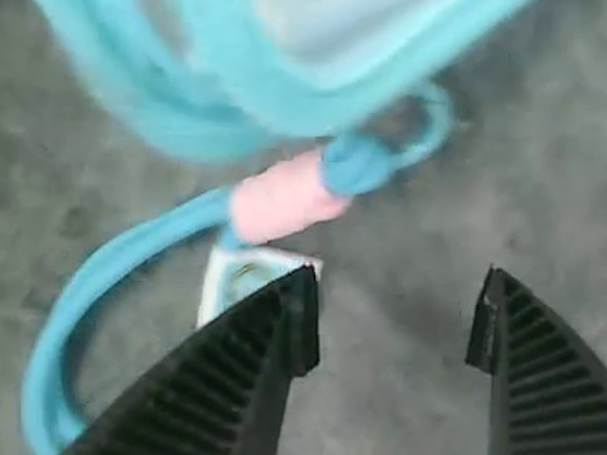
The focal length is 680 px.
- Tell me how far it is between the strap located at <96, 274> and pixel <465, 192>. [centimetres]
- 10.3 cm
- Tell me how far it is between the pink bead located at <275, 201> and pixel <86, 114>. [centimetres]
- 5.7 cm
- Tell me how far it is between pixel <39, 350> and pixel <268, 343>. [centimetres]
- 9.0 cm
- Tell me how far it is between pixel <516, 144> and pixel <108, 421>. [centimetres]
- 14.5 cm
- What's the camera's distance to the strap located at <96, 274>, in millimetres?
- 183 mm
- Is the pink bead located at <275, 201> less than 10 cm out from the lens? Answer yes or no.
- no
